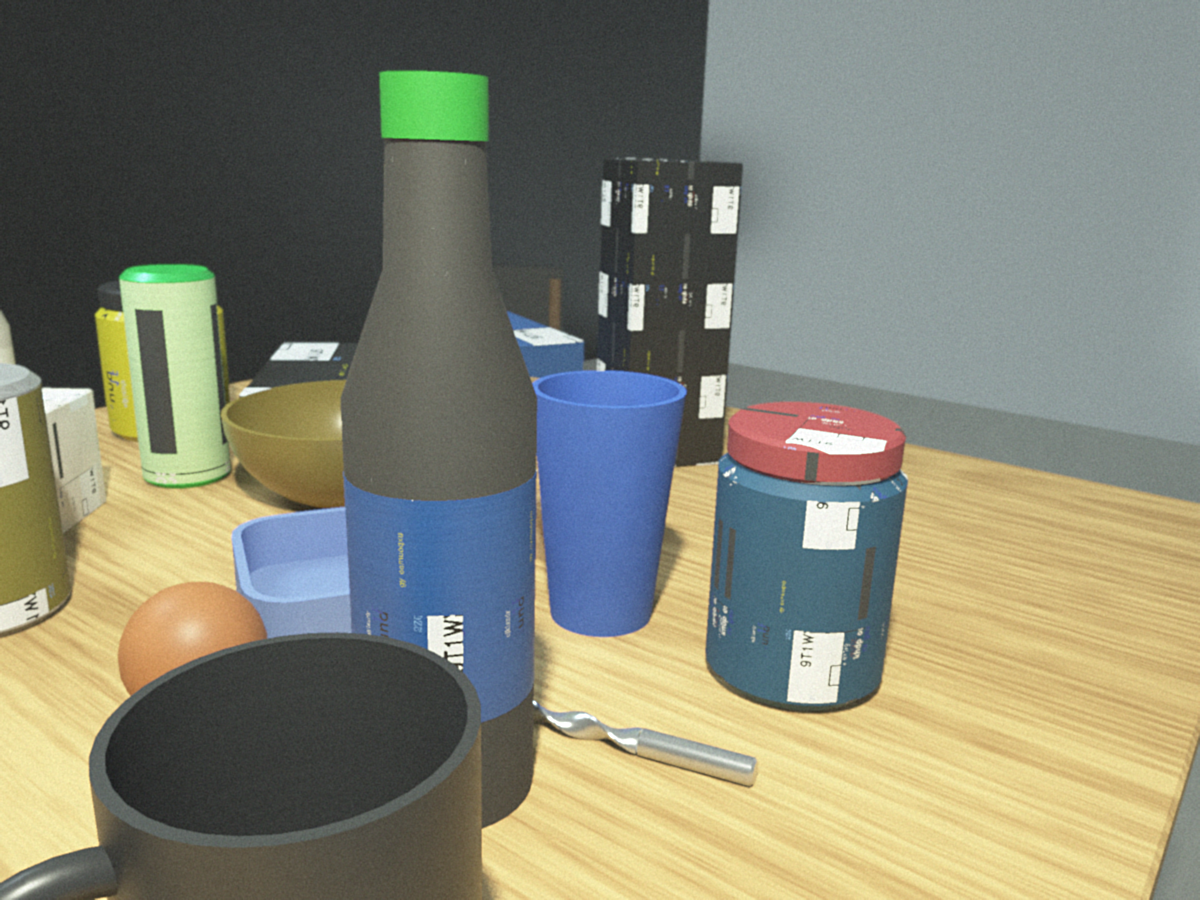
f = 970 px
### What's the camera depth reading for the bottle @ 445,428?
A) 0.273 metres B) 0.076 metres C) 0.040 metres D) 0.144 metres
A

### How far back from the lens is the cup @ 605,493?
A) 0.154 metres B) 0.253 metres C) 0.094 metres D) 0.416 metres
D

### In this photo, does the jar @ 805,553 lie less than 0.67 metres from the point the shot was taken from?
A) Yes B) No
A

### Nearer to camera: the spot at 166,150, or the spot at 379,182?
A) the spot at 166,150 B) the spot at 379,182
A

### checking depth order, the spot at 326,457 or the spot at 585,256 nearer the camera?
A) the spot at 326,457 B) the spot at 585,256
A

